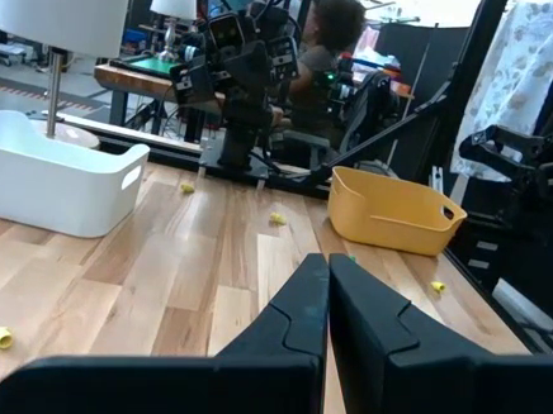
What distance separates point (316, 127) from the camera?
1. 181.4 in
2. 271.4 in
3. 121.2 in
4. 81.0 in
4
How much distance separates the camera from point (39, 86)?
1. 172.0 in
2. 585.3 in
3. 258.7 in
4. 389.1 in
1
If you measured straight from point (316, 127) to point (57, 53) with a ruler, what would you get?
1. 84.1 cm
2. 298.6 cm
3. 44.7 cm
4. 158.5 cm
4
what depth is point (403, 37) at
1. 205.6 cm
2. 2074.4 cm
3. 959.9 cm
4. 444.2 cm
4
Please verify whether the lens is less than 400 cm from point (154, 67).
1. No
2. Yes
2
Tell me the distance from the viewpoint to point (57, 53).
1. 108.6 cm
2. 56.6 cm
2
